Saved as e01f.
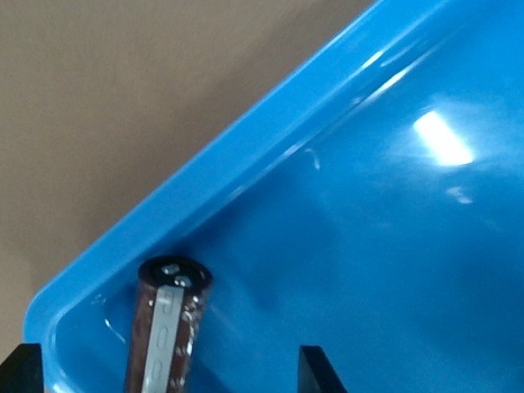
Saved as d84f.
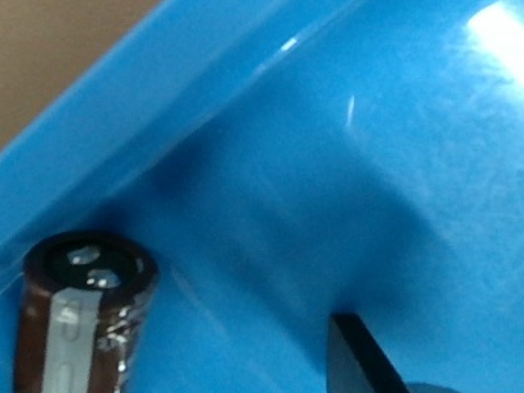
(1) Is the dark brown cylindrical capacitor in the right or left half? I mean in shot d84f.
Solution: left
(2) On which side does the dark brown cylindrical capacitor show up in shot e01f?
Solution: left
